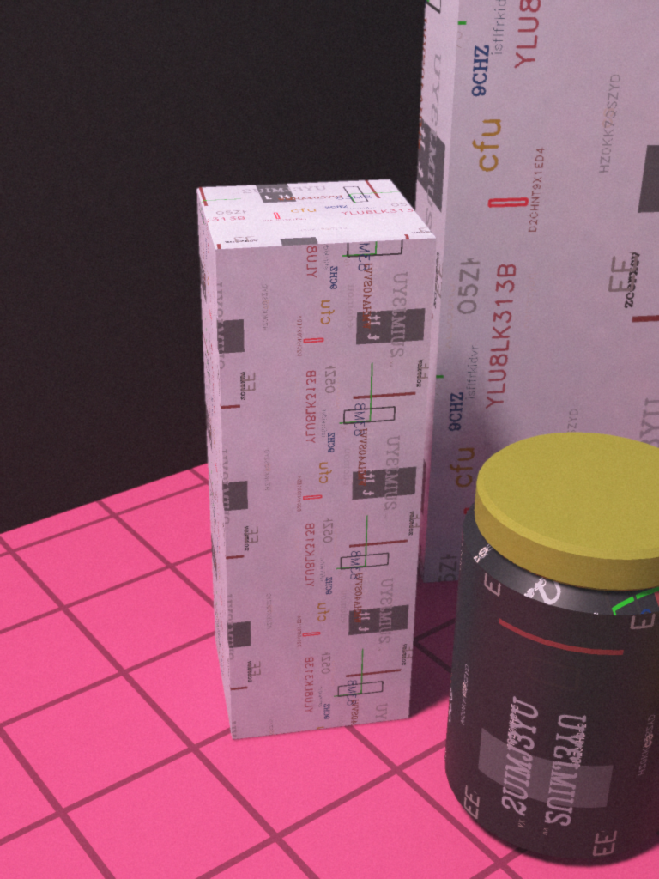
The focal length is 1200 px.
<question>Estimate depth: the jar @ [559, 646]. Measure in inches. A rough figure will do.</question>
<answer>15 in</answer>
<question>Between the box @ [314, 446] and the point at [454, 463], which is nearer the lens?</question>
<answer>The box @ [314, 446]</answer>
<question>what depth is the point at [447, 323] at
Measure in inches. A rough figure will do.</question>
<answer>20 in</answer>
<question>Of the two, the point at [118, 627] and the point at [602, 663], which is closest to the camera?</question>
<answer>The point at [602, 663]</answer>
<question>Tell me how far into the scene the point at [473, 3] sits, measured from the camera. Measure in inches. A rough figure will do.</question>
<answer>17 in</answer>
